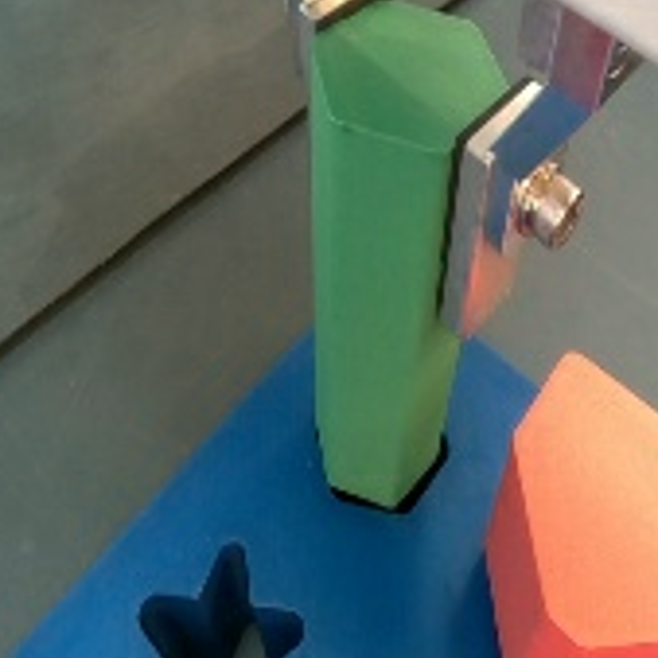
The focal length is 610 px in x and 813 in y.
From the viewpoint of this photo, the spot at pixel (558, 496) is 13 cm away.
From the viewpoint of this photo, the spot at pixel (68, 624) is 17 cm away.
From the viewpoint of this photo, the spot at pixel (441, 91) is 12 cm away.
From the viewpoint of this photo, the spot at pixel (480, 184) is 11 cm away.
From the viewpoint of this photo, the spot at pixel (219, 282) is 30 cm away.
